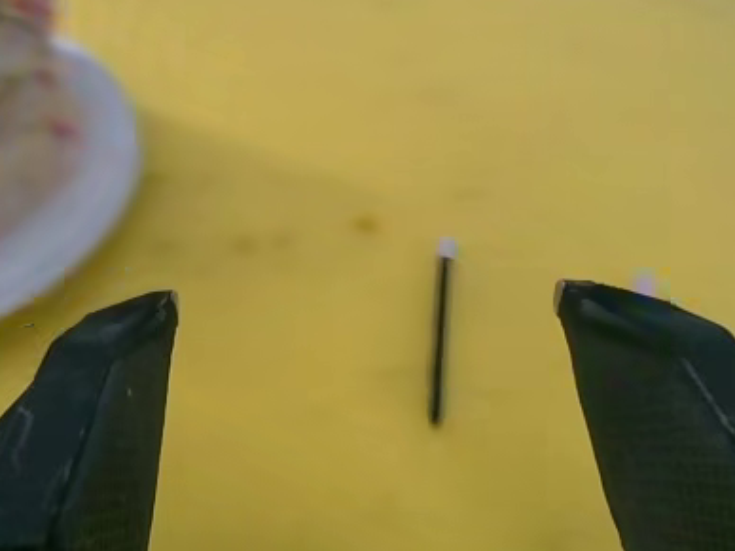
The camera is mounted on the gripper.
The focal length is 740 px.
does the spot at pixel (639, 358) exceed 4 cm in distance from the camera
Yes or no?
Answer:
yes
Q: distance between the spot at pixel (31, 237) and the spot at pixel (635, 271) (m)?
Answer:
0.14 m
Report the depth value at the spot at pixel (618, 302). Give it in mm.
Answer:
94 mm
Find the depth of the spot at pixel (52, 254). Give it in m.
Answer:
0.15 m
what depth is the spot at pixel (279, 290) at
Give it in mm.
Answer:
167 mm
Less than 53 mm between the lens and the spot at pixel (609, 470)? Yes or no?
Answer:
no
